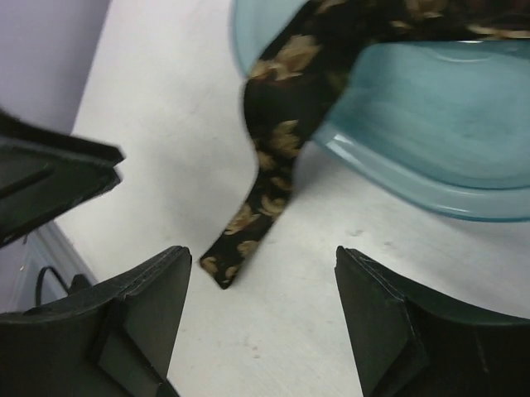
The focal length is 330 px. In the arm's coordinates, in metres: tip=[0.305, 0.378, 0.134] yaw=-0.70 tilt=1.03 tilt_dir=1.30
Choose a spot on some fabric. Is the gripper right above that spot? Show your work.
Fabric: pixel (299, 76)
Spot straight below the gripper: (351, 225)
Gap right in the image ~ -0.001 m
Gap up in the image ~ 0.089 m
Image right, in the arm's axes = (cos(yaw), sin(yaw)) = (cos(-0.70), sin(-0.70)) = (0.765, -0.644)
Image up, in the arm's axes = (-sin(yaw), cos(yaw)) = (0.644, 0.765)
Move = gap right * image right + gap up * image up = -0.001 * (0.765, -0.644) + 0.089 * (0.644, 0.765) = (0.057, 0.069) m
Target = tip + move = (0.305, 0.378) + (0.057, 0.069) = (0.362, 0.447) m
Distance to move = sqrt(0.057**2 + 0.069**2) = 0.089 m
Lined up (within 0.02 m)? 0.089 >= 0.02, so no
